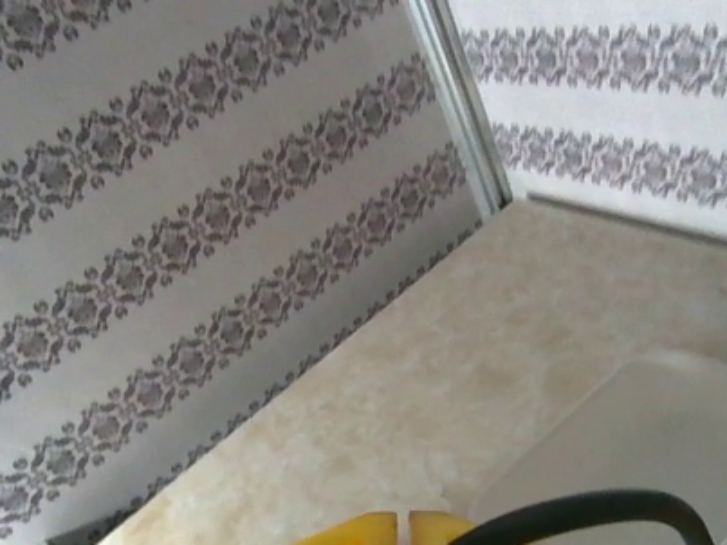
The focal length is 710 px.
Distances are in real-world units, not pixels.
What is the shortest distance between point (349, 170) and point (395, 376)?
276mm

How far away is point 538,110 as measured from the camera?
0.873m

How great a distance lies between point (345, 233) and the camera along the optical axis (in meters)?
0.927

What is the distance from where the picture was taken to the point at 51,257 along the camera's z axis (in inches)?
29.05

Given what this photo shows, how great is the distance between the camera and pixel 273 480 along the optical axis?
2.425ft

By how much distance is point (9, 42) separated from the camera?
2.197ft

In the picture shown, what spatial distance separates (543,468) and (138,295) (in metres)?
0.478

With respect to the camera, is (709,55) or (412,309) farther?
(412,309)

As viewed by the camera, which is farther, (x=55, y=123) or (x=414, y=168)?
(x=414, y=168)

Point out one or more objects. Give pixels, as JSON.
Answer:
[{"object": "black cable", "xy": [572, 508]}]

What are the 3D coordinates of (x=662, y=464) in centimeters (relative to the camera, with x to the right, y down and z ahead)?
(24.4, 15.7, 56.5)

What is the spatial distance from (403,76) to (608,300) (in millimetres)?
390

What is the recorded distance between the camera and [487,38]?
86.9 cm

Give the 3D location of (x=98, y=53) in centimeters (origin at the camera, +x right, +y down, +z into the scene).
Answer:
(-26.2, -21.7, 71.4)

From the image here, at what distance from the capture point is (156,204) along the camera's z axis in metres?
0.784

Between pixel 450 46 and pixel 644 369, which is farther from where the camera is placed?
pixel 450 46

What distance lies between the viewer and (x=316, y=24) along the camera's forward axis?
2.732 feet

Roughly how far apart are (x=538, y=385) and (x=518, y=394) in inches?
0.84
